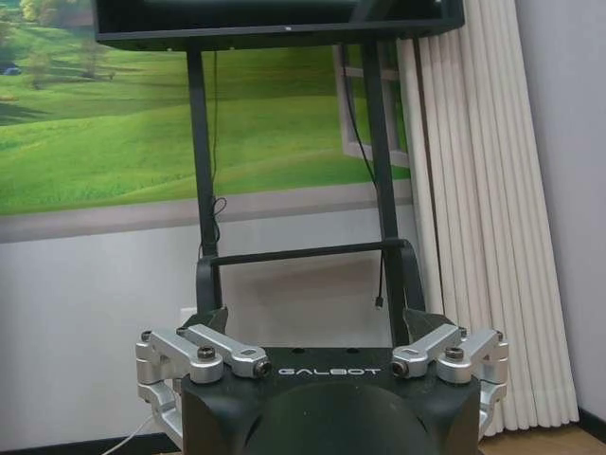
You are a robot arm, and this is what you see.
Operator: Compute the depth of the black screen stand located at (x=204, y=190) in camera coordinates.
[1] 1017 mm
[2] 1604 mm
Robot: 1
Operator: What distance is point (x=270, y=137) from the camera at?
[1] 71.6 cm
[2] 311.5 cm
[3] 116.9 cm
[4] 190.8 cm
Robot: 3
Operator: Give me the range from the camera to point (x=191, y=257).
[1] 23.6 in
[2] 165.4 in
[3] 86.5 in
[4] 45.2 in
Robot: 4
